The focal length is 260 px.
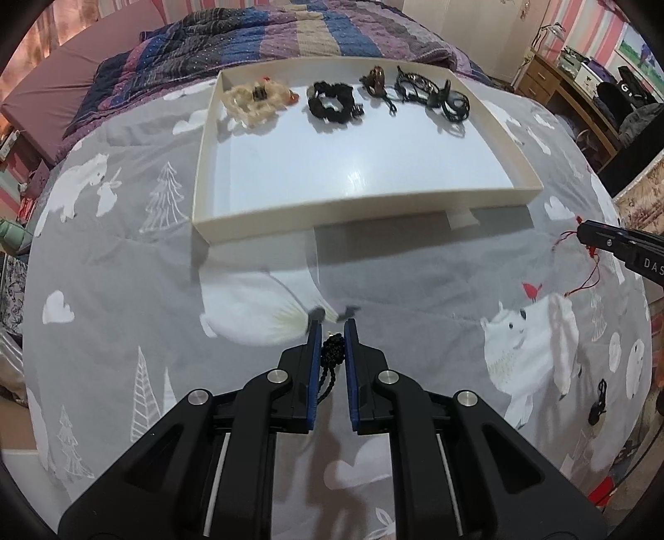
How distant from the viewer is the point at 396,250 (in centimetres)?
19.1

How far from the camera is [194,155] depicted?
216mm

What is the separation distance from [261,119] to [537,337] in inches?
13.46

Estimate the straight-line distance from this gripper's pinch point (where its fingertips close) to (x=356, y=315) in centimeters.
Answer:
4.4

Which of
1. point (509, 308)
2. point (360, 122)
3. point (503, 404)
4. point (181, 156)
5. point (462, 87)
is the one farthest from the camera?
point (462, 87)

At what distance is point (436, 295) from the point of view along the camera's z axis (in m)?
0.179

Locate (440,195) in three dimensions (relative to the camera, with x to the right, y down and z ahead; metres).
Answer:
(0.082, -0.053, 0.178)

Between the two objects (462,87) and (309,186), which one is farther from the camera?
(462,87)

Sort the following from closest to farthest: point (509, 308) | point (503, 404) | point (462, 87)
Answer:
point (503, 404), point (509, 308), point (462, 87)

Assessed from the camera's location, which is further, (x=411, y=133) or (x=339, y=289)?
(x=411, y=133)

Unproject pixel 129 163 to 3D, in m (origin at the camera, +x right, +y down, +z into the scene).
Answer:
(-0.236, -0.118, 0.212)

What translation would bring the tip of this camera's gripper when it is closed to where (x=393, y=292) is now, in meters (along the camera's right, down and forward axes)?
(0.044, -0.015, 0.048)

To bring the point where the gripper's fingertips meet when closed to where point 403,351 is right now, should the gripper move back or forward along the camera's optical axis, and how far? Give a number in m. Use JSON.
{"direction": "forward", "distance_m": 0.033}

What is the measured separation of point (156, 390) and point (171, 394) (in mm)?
14

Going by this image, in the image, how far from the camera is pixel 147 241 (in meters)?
0.179

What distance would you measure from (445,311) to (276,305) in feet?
0.400

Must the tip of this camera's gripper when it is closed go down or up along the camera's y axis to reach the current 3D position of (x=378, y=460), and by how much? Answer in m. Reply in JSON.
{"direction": "down", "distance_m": 0.096}

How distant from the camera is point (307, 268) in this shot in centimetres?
18.1

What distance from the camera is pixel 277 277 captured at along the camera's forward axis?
177 mm

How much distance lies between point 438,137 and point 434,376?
0.810 feet

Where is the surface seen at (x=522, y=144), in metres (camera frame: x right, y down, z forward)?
(0.284, -0.179, 0.273)

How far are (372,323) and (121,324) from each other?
19.8 centimetres

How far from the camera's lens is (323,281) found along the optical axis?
0.585 feet

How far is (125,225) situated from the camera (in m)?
0.184

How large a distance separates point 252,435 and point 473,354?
172 mm

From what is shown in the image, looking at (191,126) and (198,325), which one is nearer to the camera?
(198,325)

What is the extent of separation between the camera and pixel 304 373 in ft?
0.255
